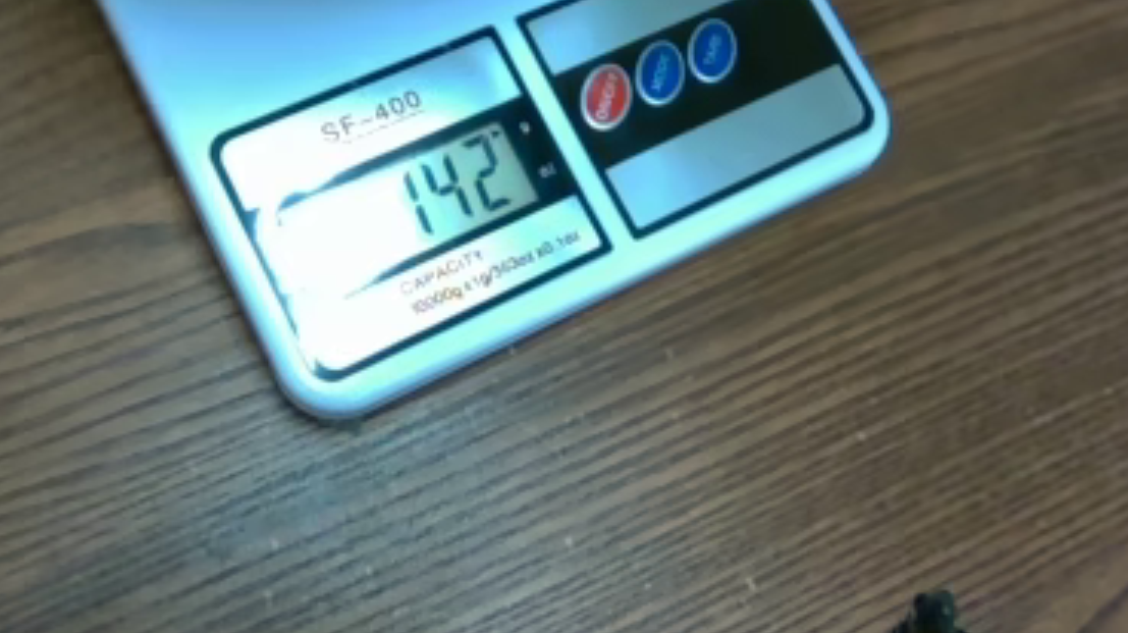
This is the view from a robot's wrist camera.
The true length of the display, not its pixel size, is 5.7 centimeters.
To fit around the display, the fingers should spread 2.0 centimeters.
